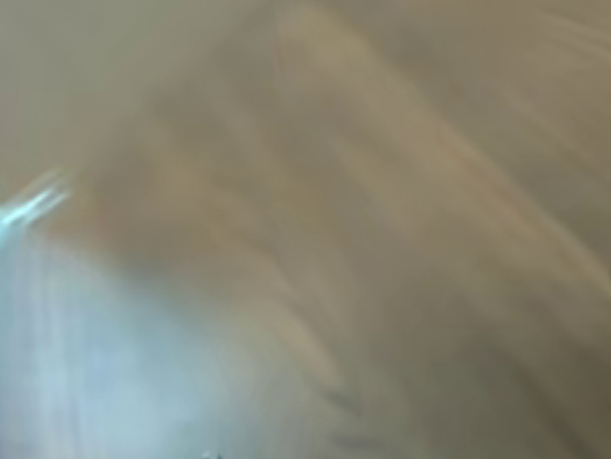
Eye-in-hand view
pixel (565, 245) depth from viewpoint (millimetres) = 482
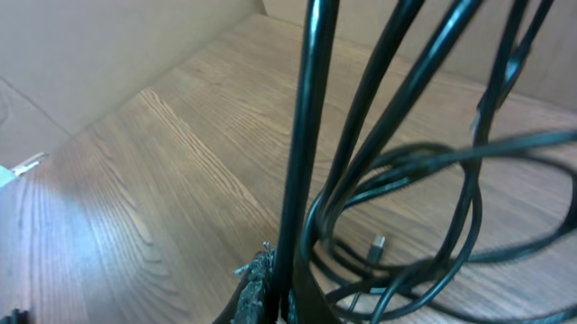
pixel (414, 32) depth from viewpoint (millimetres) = 494
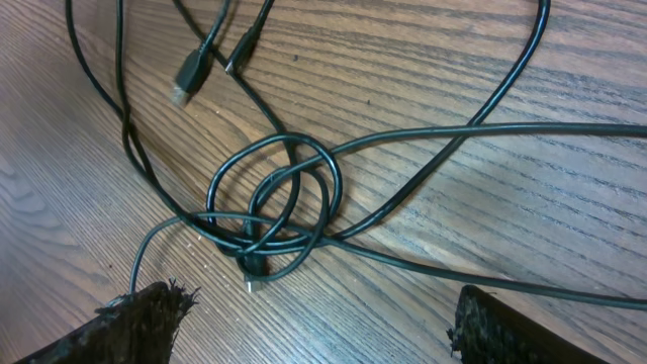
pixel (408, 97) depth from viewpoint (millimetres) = 177
